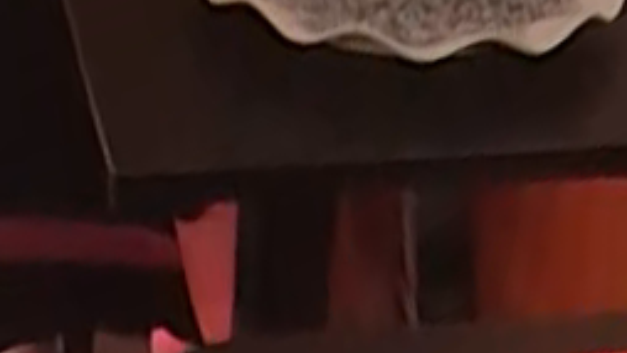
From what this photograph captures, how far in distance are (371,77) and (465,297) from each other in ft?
0.574

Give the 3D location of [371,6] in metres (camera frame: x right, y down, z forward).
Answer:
(0.023, -0.067, 0.610)

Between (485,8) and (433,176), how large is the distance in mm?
87

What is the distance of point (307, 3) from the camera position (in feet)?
1.992

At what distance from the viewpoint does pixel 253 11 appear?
1.969ft

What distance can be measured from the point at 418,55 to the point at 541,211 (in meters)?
0.147

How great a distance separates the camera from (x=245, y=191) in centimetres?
55.4

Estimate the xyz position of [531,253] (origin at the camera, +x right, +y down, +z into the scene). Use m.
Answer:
(0.103, 0.036, 0.729)

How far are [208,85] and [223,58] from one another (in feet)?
0.148

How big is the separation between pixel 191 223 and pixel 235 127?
303 mm

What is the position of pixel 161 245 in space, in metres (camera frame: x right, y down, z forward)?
(-0.095, 0.043, 0.952)

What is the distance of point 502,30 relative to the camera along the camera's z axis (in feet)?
1.976

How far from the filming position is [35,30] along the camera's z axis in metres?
1.101

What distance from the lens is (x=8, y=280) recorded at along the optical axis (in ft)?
3.002

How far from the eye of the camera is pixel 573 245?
0.740 meters

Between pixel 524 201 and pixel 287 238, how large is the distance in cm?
16.2

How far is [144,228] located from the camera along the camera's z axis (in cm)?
93.7

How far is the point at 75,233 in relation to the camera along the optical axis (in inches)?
35.96
